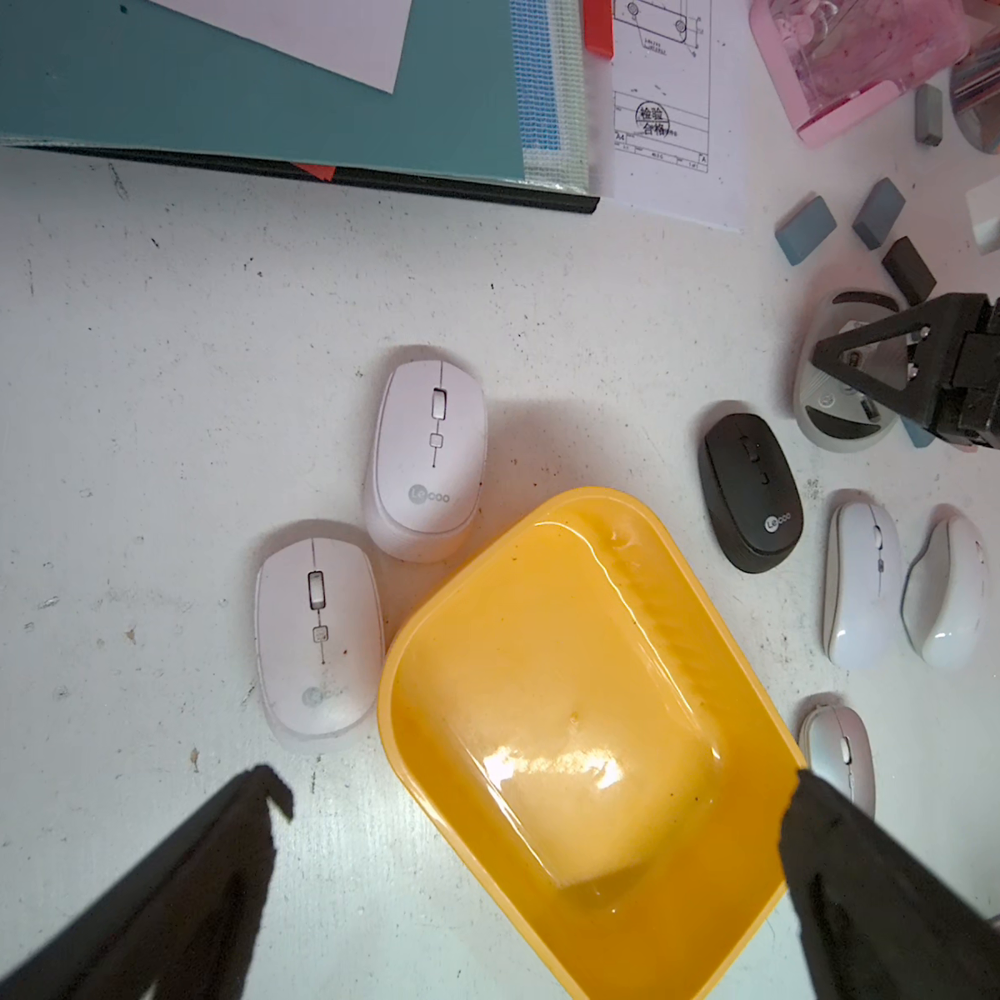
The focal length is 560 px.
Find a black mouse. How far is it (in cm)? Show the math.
Location: (748, 484)
Endpoints: (706, 505), (793, 479)
Size in pixels = sqrt((793 - 706)^2 + (505 - 479)^2) = 91 px
Real size ≈ 6.0 cm
Depth = focal length * real size / size in pixels = 560 * 6.0 / 91 = 36.9 cm
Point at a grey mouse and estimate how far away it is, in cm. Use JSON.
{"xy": [837, 747], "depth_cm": 38.6}
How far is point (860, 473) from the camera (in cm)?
42.1
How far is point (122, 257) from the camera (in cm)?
26.2
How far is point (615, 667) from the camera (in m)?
0.34
